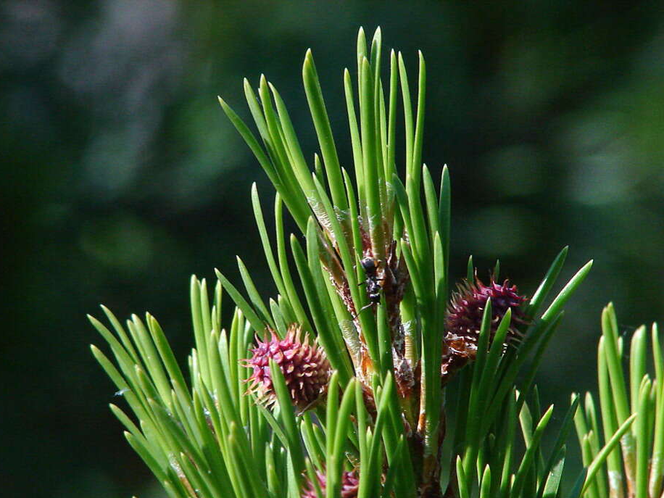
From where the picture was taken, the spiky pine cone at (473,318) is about 141 mm away.
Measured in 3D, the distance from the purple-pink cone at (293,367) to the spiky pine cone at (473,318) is 22 mm.
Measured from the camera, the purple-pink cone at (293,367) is 135 mm away.
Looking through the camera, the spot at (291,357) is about 136 mm away.
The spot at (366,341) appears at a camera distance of 140 mm.
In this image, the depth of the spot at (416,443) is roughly 140 mm.
